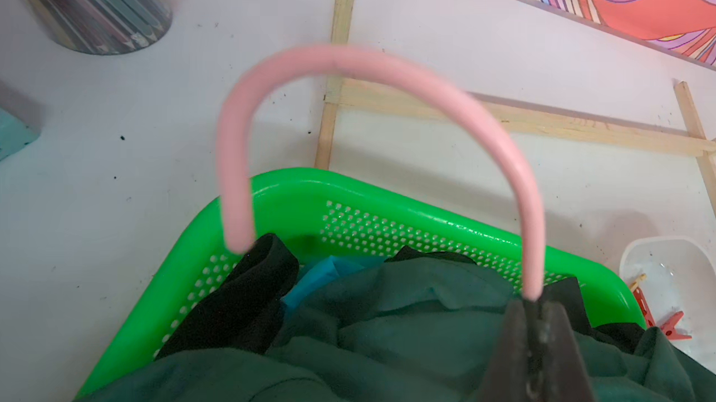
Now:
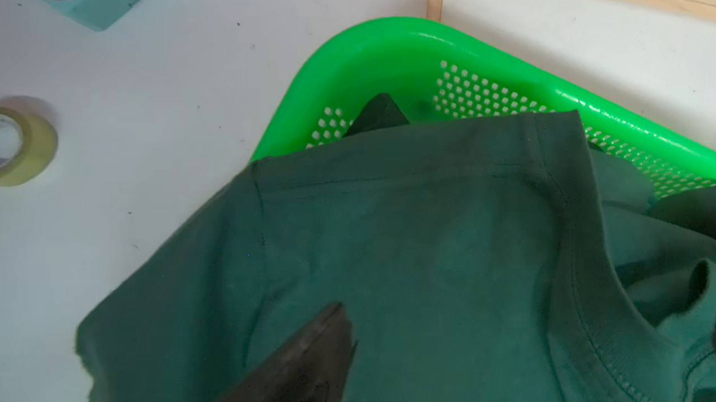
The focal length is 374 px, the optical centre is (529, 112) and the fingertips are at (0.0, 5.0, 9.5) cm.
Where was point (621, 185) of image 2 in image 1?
[484, 291]
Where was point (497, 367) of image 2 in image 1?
out of view
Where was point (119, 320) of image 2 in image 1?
out of view
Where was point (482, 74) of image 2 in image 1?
[365, 209]
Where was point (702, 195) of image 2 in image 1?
[554, 288]
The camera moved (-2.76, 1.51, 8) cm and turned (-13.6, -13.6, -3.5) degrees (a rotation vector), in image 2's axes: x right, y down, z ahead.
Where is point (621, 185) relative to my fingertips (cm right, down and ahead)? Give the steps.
In image 1: (484, 291)
Lens distortion: small
With the camera's turn undone = (484, 291) rotated by (13.6, 13.6, 3.5) degrees = (566, 191)
Shift in x = 566 - 621 = -55 px
Pixels from centre = 566 - 529 = 37 px
Depth = (focal length · move right - pixels from centre · move ahead) / shift = (374 · (-2.76) - 37 · 8) / (-55) = (-1032.24 - 296) / (-55) = -1328.24 / (-55) = 24.1 cm
Right of the camera ≈ 6.0 cm
Down from the camera ≈ 4.4 cm
From the fingertips = (right, down, depth) - fingertips = (6.0, 4.4, 24.1) - (0.0, 5.0, 9.5) = (6.0, -0.6, 14.6) cm
Would the fingertips close on that exact spot? no
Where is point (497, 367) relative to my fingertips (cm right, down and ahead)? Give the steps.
In image 1: out of view, so can't triangulate
Depth by eye ≈ 16.3 cm
Right of the camera ≈ -1.4 cm
Down from the camera ≈ 10.4 cm
From the fingertips = (right, down, depth) - fingertips = (-1.4, 10.4, 16.3) - (0.0, 5.0, 9.5) = (-1.4, 5.4, 6.8) cm
Would the fingertips close on that exact spot? no
